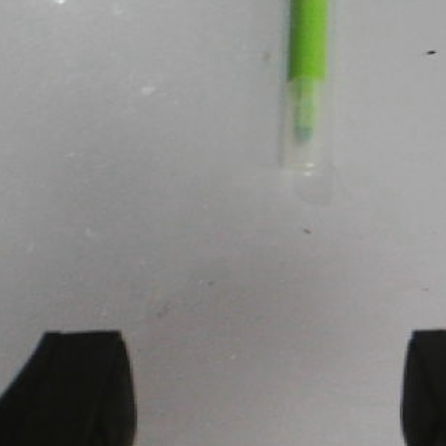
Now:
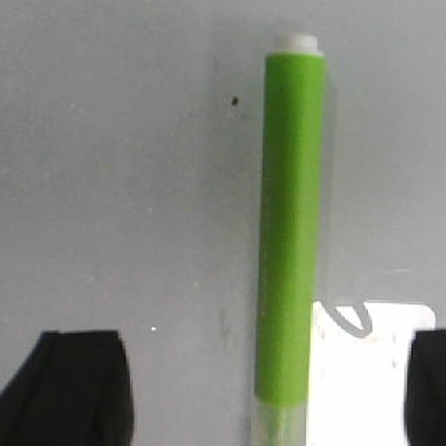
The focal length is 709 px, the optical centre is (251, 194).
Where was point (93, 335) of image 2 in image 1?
on the gripper
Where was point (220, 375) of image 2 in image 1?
[260, 93]
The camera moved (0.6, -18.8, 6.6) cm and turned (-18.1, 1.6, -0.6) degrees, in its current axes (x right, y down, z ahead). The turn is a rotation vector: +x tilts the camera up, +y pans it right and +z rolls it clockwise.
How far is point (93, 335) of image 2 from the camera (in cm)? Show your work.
Same point in image 1: it moves with the camera, so can't triangulate
Depth: about 11.1 cm
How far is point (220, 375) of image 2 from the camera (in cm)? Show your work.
Same point in image 1: (260, 93)
Lens distortion: small
With the camera's turn undone = (260, 93) rotated by (18.1, -1.6, 0.6) degrees = (242, -155)
Shift in y = -155 - 375 = -530 px
Pixels from centre = -155 - 194 = -349 px
Depth = (focal length * move down - pixels from centre * move ahead) / shift = (709 * (-18.8) - (-349) * 6.6) / (-530) = (-13329.2 - (-2303.4)) / (-530) = -11025.8 / (-530) = 20.8 cm
